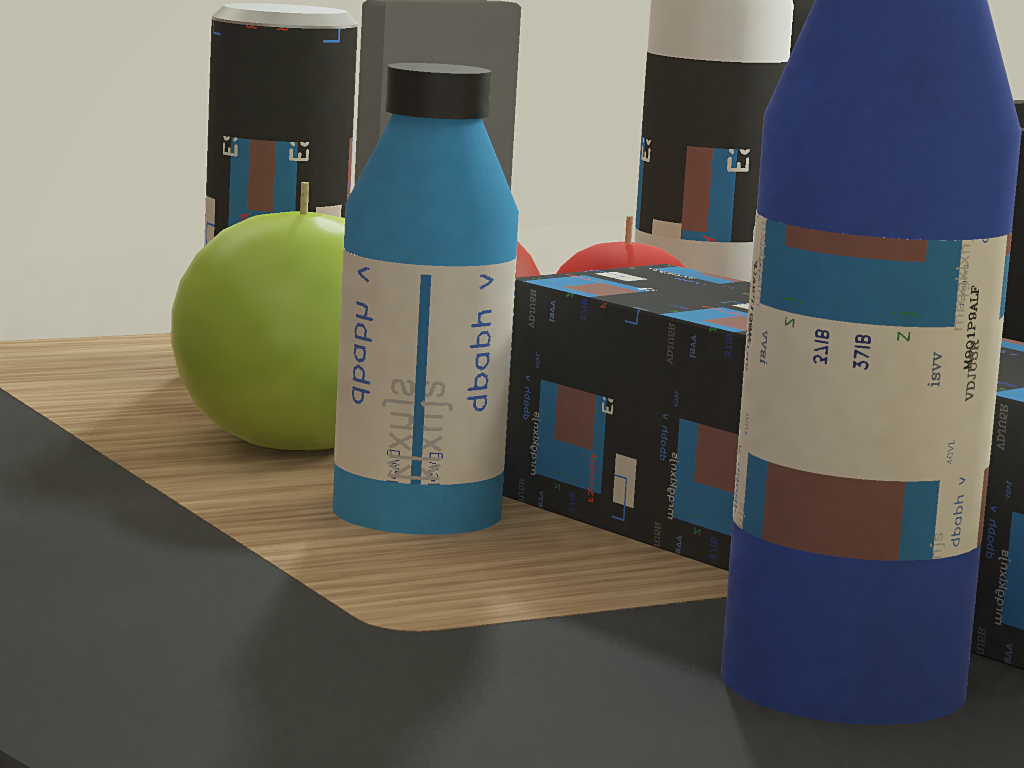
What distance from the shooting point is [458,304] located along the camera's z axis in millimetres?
723

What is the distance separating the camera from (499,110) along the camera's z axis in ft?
8.957

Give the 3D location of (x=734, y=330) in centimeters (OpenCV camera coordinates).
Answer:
(6.2, -1.5, 70.7)

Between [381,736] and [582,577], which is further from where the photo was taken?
[582,577]

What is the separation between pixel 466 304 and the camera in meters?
0.724

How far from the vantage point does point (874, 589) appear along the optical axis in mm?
588

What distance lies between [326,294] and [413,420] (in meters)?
0.078

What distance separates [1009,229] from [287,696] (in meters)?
0.200

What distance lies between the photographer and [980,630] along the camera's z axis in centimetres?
65.0

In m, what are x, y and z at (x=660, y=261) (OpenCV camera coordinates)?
(0.054, -0.045, 0.930)

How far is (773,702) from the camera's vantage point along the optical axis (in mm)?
601

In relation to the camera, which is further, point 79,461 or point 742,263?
point 742,263

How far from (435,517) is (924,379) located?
7.81 inches

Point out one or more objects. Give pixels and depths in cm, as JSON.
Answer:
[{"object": "bottle", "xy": [426, 314], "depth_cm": 72.2}]

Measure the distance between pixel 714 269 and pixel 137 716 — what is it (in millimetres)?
532

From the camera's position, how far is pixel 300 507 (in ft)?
2.485

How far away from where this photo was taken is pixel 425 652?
62.9cm

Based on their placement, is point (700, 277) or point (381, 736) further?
point (700, 277)
